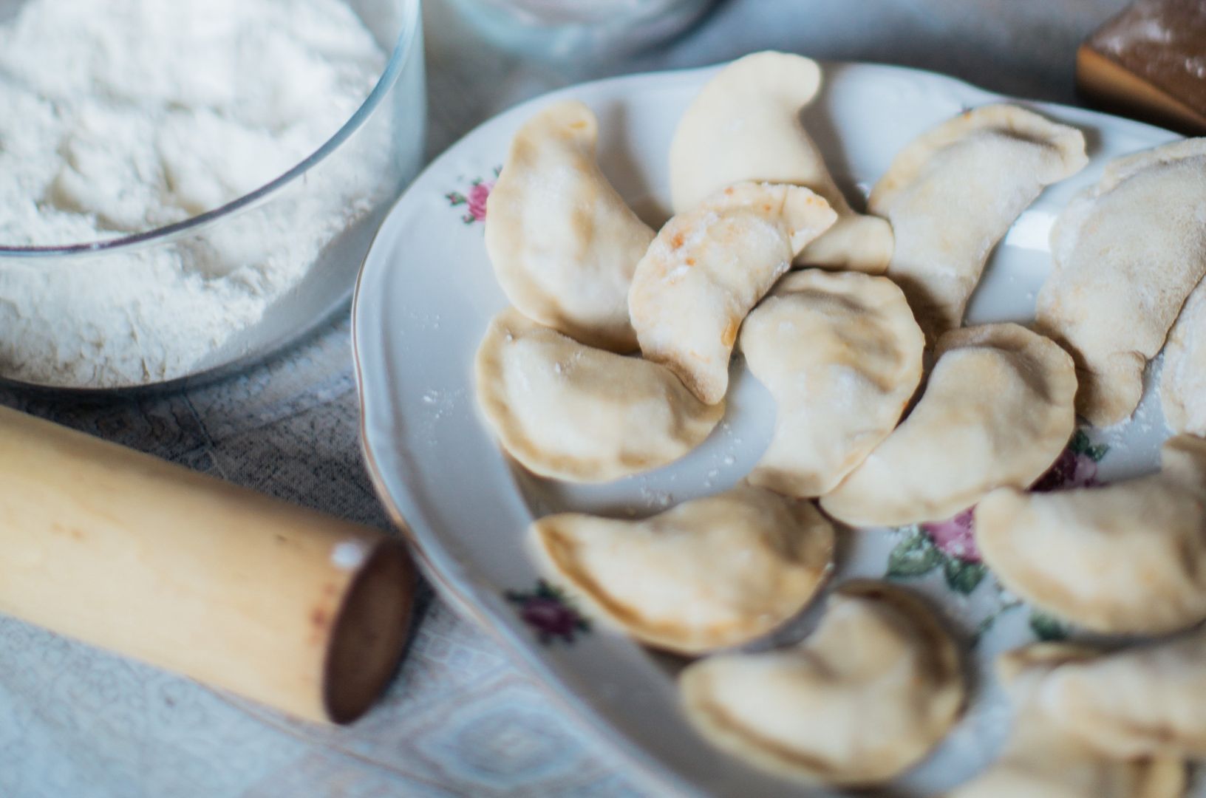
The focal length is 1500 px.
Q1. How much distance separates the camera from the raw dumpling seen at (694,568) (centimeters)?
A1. 39.7 cm.

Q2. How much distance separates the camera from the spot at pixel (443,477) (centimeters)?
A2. 42.3 cm.

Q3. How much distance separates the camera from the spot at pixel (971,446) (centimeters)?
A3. 42.0 cm.

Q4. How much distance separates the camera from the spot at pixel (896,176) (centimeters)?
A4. 48.8 cm.

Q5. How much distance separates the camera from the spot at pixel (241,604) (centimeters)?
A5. 39.1 cm.

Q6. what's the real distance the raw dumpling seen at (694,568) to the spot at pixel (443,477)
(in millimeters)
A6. 77 mm.

